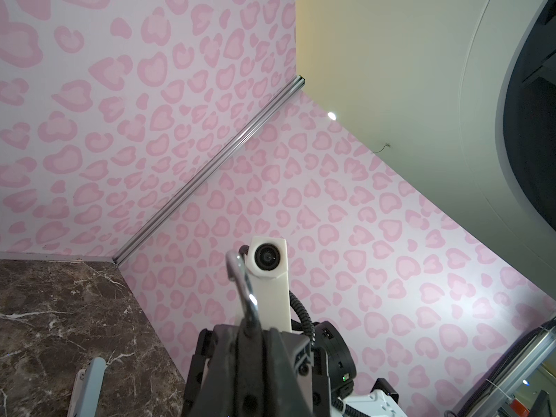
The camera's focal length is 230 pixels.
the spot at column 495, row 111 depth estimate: 167.4 cm
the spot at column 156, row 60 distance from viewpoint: 46.5 cm
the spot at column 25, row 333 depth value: 38.4 cm
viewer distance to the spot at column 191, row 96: 60.0 cm
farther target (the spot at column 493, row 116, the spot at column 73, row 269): the spot at column 493, row 116
